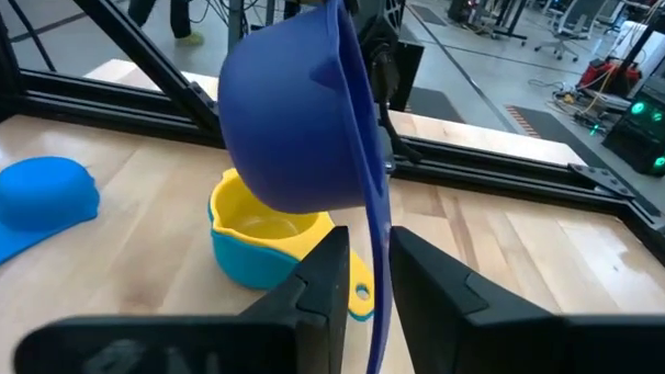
**Question:** Is there a yellow cup in view?
**Answer:** Yes.

**Question:** What's the length of the vector from the point at (523, 263) to the point at (243, 24)? In cm, please.
**Answer:** 156.0

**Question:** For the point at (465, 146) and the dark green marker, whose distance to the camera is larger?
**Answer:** Not in the image.

